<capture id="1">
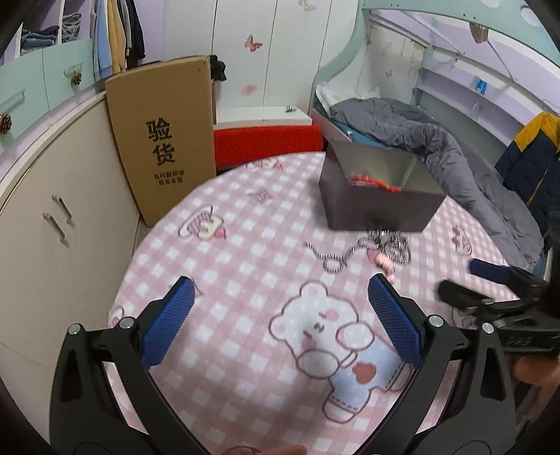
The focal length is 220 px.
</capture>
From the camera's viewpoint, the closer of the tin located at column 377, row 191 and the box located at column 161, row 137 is the tin.
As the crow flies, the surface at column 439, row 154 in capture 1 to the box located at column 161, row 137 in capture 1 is 132.9 centimetres.
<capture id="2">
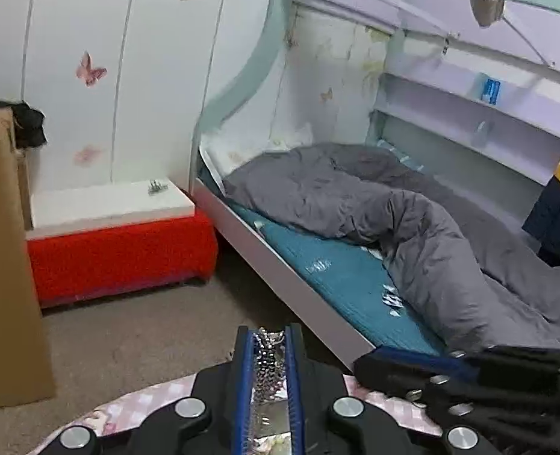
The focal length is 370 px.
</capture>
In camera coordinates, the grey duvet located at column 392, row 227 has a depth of 121.7 centimetres.
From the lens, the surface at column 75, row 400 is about 96.3 centimetres away.
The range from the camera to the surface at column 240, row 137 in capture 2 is 174.6 centimetres.
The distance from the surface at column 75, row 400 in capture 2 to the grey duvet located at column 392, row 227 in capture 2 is 119.6 centimetres.
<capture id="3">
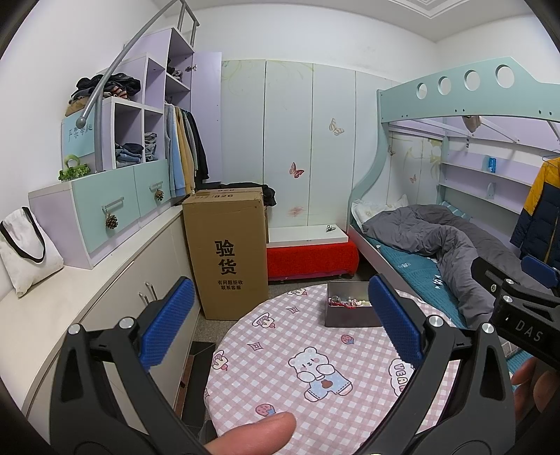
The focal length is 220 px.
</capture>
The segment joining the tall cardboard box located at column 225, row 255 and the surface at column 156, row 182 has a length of 55.9 centimetres.
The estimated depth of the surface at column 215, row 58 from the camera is 134.7 centimetres.
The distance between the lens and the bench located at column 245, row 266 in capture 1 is 19.6 centimetres.
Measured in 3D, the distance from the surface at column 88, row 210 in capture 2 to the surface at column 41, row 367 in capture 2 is 61.1 centimetres.
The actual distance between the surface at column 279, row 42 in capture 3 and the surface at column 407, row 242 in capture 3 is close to 189.7 centimetres.
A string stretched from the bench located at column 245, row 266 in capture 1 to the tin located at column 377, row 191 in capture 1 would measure 14.8 centimetres.
